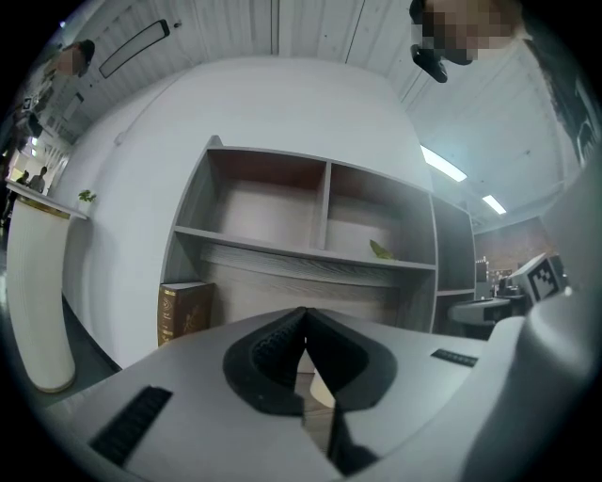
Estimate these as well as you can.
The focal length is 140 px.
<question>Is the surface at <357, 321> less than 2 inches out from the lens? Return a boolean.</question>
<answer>false</answer>
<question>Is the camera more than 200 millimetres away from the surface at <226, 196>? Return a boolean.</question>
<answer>true</answer>
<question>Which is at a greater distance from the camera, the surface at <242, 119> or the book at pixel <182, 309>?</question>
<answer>the surface at <242, 119></answer>
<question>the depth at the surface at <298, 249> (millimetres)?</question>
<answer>approximately 252 millimetres</answer>
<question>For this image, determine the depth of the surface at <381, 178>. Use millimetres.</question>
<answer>approximately 317 millimetres</answer>
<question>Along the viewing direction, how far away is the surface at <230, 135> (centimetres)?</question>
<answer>approximately 45.9 centimetres</answer>
